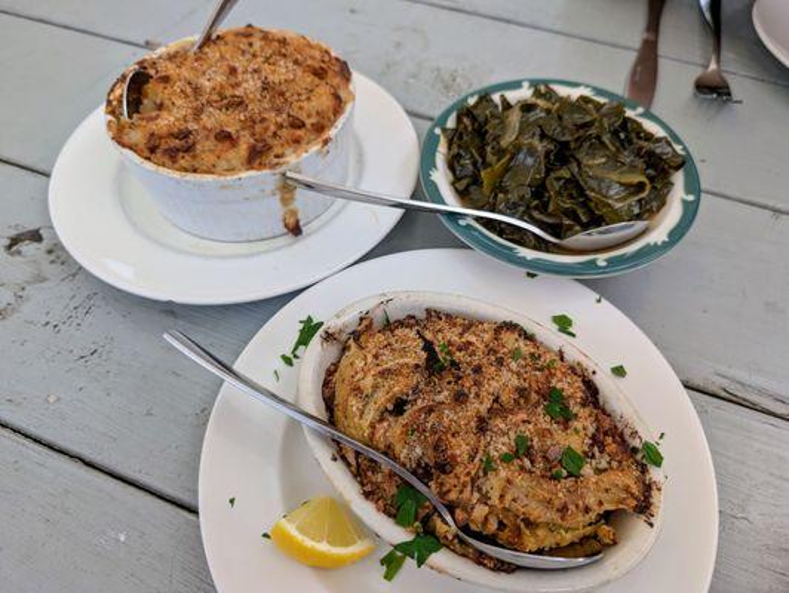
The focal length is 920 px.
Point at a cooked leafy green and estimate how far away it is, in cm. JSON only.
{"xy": [556, 163], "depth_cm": 47.0}
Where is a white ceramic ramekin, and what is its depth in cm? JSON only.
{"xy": [243, 189], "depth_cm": 44.0}
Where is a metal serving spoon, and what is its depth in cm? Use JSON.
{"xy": [362, 449], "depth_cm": 36.0}
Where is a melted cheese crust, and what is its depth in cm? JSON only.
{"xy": [233, 103], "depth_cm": 46.1}
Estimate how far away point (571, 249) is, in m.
0.441
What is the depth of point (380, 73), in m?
0.590
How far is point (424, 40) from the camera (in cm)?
61.8
